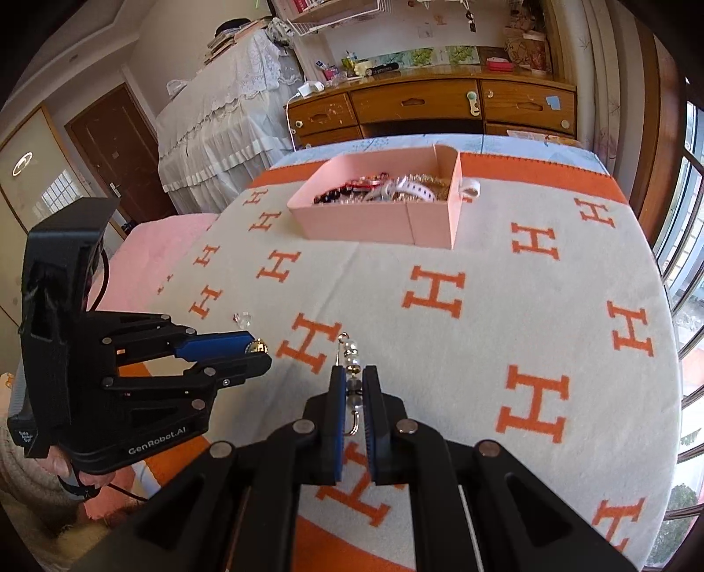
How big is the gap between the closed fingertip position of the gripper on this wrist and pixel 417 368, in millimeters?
61

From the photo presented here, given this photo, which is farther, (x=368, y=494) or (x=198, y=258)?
(x=198, y=258)

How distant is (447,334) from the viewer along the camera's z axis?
0.181m

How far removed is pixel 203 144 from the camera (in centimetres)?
122.9

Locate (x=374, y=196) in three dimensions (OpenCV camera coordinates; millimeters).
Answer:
(19, -96, 228)

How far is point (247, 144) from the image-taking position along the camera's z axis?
3.643 feet

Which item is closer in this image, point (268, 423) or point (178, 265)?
point (268, 423)

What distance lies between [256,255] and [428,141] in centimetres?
34.4

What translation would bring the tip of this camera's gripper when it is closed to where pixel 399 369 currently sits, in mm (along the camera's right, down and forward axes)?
(30, 8, 48)

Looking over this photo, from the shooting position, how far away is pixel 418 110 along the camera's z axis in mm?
769

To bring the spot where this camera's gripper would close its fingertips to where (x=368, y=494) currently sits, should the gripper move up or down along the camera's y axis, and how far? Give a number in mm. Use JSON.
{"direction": "down", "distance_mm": 77}

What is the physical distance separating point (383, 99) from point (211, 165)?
111.0 cm

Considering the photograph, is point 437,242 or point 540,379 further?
point 437,242

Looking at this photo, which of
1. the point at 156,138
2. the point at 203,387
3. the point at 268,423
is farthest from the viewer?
the point at 156,138

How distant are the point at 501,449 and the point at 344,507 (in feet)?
0.379

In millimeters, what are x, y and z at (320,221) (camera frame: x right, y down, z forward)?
(-33, -84, 269)

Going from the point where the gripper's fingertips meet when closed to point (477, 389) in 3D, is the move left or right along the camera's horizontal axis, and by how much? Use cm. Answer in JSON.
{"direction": "right", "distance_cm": 7.7}

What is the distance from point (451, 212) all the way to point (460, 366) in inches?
4.85

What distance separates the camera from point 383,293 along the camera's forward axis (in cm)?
22.1

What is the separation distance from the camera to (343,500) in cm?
13.2

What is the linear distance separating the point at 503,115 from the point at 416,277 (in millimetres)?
856

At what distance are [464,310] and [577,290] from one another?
10.3 cm

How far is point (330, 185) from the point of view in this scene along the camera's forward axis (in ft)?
1.097

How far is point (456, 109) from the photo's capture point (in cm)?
69.9

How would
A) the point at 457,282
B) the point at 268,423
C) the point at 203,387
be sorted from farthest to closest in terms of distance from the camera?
the point at 457,282
the point at 268,423
the point at 203,387

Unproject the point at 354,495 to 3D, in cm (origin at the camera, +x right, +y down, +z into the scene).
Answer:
(0.1, 11.7, 13.3)

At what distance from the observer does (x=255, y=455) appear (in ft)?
0.222
